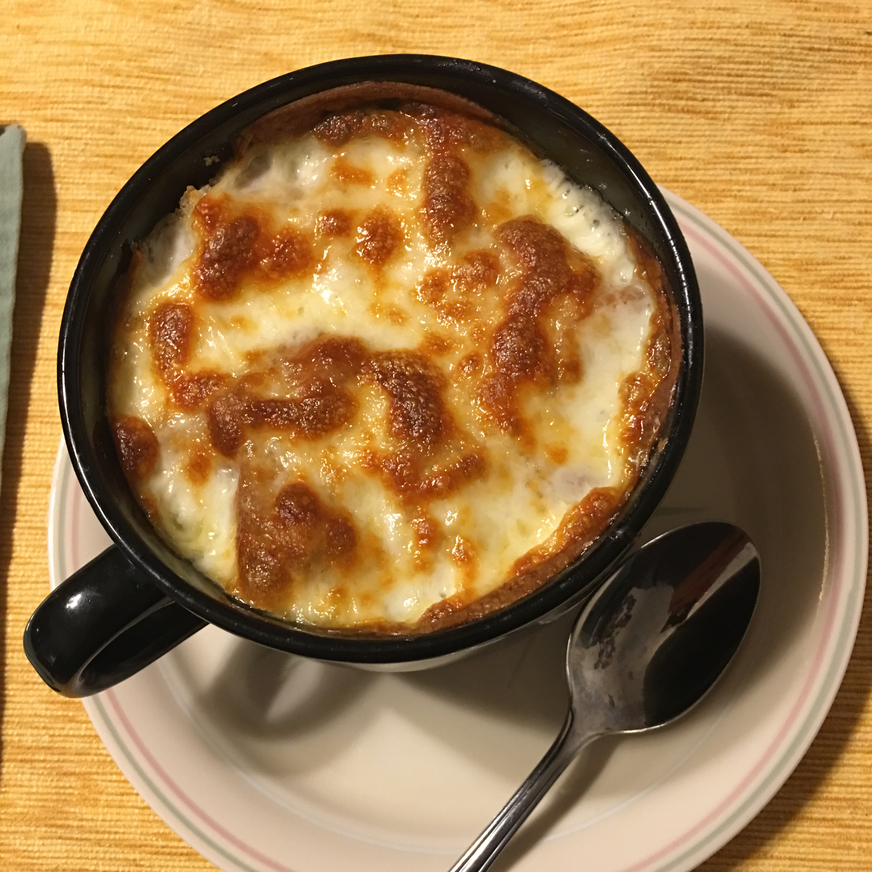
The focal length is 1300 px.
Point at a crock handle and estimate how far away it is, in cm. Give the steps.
Position in the image: (103, 627)
Endpoints: (28, 658), (173, 599)
Size in the image = √((173 − 28)² + (658 − 599)²) = 157 px
Actual size ≈ 3.0 cm
Depth = focal length × actual size ÷ size in the image = 1300 × 3.0 ÷ 157 = 24.8 cm
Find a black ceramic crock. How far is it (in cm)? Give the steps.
Position in the image: (166, 583)
Endpoints: (24, 646), (610, 133)
Size in the image = √((610 − 24)² + (646 − 133)²) = 779 px
Actual size ≈ 15.7 cm
Depth = focal length × actual size ÷ size in the image = 1300 × 15.7 ÷ 779 = 26.2 cm
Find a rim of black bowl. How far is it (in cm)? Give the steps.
Position in the image: (467, 630)
Endpoints: (110, 529), (663, 202)
Size in the image = √((663 − 110)² + (529 − 202)²) = 642 px
Actual size ≈ 12.7 cm
Depth = focal length × actual size ÷ size in the image = 1300 × 12.7 ÷ 642 = 25.7 cm
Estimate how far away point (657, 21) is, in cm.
36.3
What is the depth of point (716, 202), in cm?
34.6
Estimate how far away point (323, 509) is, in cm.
26.5
